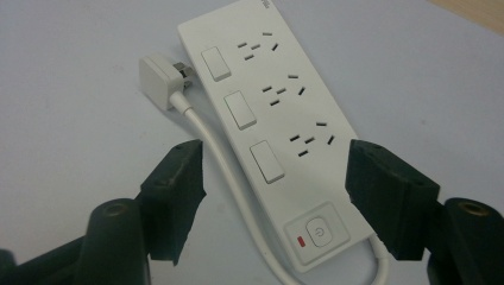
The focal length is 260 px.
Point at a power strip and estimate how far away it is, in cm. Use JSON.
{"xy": [289, 132], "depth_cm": 19.1}
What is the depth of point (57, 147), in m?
0.21
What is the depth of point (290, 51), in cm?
21.0
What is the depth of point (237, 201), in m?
0.19
